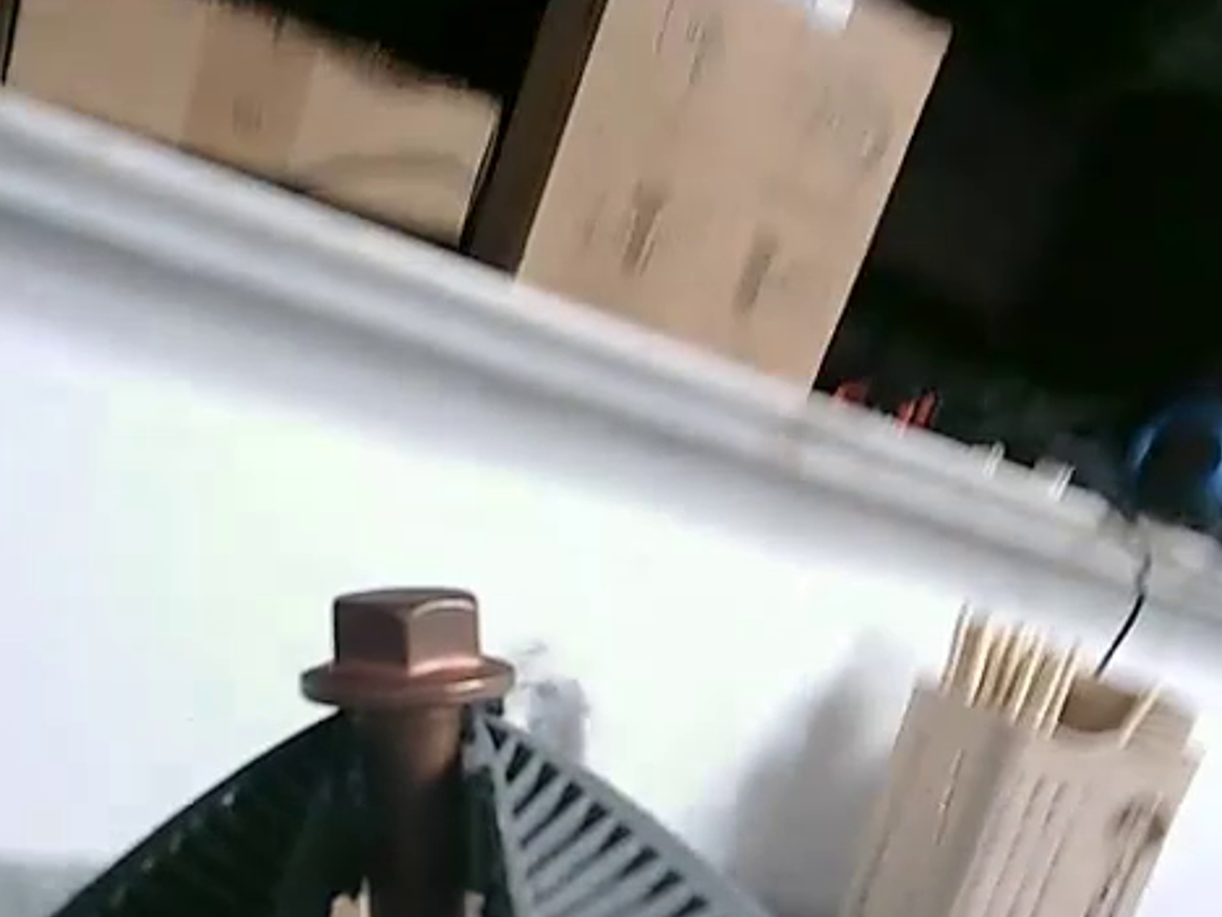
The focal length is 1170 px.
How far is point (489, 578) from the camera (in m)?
0.58
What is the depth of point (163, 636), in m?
0.52
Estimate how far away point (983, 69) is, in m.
0.85
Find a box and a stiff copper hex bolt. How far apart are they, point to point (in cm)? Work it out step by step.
Box: at (121, 43), depth ≈ 44.6 cm
Stiff copper hex bolt: at (406, 672), depth ≈ 11.8 cm
Difference in the image plane ≈ 23.6 cm
Depth difference = 44.6 - 11.8 = 32.8 cm
Straight-line distance = √(difference in the image plane² + depth difference²) = √(23.6² + 32.8²) = 40.4 cm
